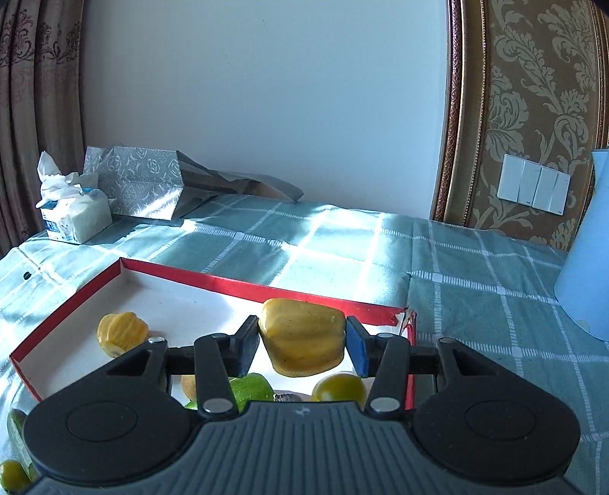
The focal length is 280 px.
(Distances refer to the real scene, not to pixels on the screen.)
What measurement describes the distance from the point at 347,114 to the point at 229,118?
0.299 meters

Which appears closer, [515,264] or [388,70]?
[515,264]

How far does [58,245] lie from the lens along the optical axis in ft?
1.208

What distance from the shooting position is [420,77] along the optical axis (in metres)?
0.463

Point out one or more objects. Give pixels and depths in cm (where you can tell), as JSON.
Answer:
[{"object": "checked tablecloth", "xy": [476, 274], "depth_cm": 32.4}, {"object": "red box", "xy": [244, 281]}, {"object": "yellow pepper-shaped fruit", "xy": [303, 337], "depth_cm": 11.9}]

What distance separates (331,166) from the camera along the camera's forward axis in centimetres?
62.2

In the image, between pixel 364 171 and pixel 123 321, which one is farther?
pixel 364 171

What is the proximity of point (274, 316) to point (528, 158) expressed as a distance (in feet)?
1.846

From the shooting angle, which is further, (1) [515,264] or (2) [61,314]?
(1) [515,264]

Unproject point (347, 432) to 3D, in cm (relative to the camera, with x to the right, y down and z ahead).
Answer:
(0.9, 3.6, 4.8)

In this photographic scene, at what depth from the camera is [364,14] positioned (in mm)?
427

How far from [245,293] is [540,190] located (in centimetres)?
56.3

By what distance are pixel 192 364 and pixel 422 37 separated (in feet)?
2.105

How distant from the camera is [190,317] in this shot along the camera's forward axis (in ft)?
0.809

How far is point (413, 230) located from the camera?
0.430 meters

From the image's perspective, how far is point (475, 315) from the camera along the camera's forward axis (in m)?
0.256

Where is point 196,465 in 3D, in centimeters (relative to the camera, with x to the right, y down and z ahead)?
(-1.9, 3.7, 3.7)

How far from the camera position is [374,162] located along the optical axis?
58.4 centimetres
